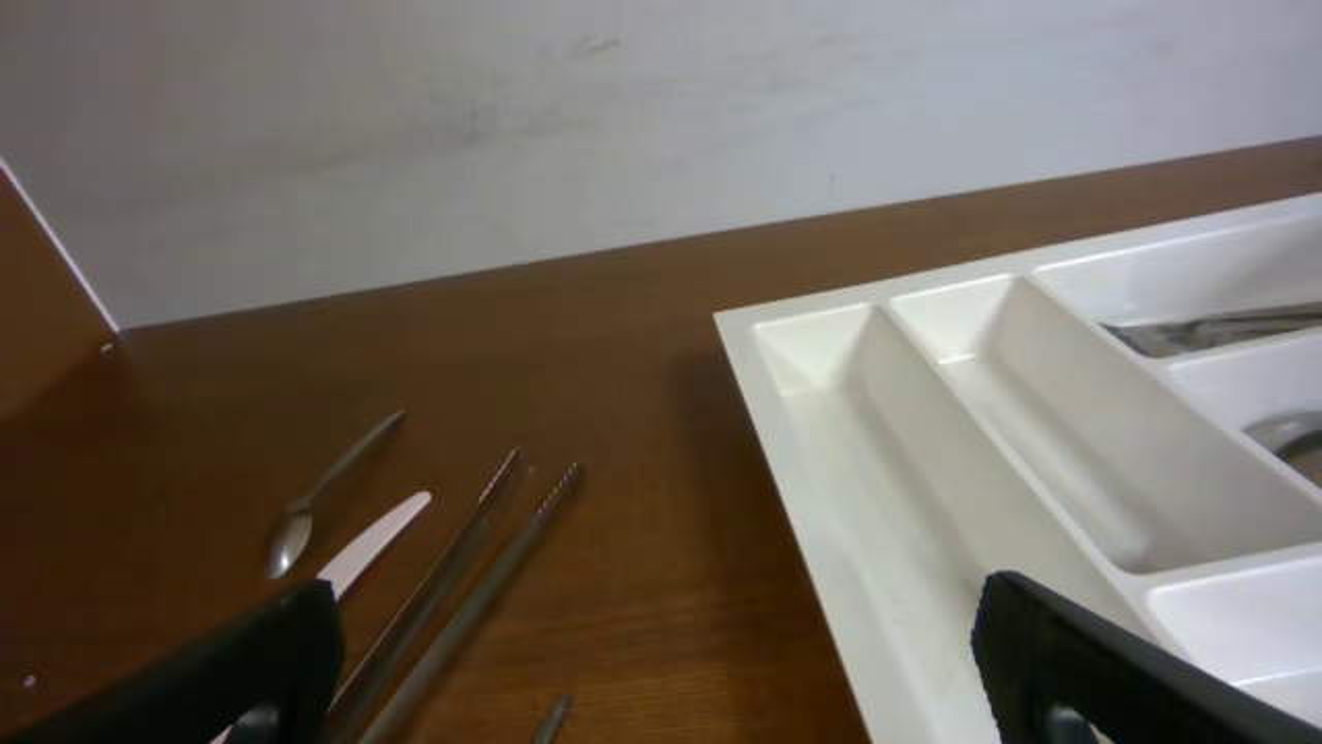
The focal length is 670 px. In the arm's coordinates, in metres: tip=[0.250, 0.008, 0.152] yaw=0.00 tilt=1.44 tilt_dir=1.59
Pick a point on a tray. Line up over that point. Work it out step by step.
Tray: at (988, 445)
Going straight down, the gripper lands: below the image
Offset right in the image ≈ 0.120 m
Offset up in the image ≈ 0.160 m
Image right, in the arm's axes = (cos(yaw), sin(yaw)) = (cos(0.00), sin(0.00)) = (1.000, 0.000)
Image up, in the arm's axes = (-sin(yaw), cos(yaw)) = (0.000, 1.000)
Move = offset right × image right + offset up × image up = 0.120 × (1.000, 0.000) + 0.160 × (0.000, 1.000) = (0.120, 0.160) m
New position = tip + move = (0.250, 0.008) + (0.120, 0.160) = (0.370, 0.168) m
Distance to move = √(0.120² + 0.160²) = 0.200 m
Lined up to begin with (within 0.02 m)? 0.200 ≥ 0.02, so no
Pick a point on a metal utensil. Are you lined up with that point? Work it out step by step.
Metal utensil: at (292, 534)
Going straight down, the gripper lands: below the image
Offset right in the image ≈ -0.227 m
Offset up in the image ≈ 0.189 m
Image right, in the arm's axes = (cos(yaw), sin(yaw)) = (cos(0.00), sin(0.00)) = (1.000, 0.000)
Image up, in the arm's axes = (-sin(yaw), cos(yaw)) = (0.000, 1.000)
Move = offset right × image right + offset up × image up = -0.227 × (1.000, 0.000) + 0.189 × (0.000, 1.000) = (-0.227, 0.189) m
New position = tip + move = (0.250, 0.008) + (-0.227, 0.189) = (0.023, 0.197) m
Distance to move = √((-0.227)² + 0.189²) = 0.295 m
Lined up (within 0.02 m)? 0.295 ≥ 0.02, so no
